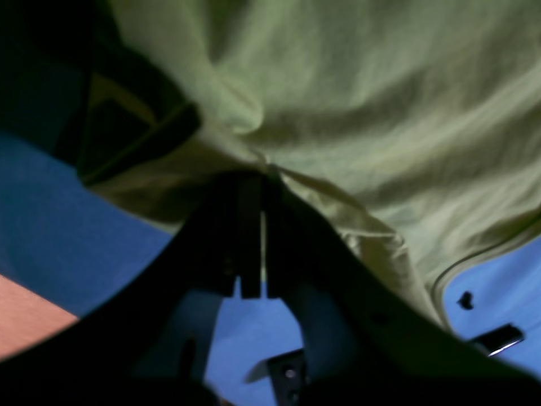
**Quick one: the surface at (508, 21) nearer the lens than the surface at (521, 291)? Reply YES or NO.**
YES

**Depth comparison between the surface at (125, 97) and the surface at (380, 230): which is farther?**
The surface at (380, 230)

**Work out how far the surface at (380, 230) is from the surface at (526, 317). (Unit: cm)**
Around 25.2 cm

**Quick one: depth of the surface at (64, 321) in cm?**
Around 15.4 cm

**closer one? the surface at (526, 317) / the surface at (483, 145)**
The surface at (483, 145)

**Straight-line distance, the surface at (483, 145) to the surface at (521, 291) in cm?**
Around 18.9 cm

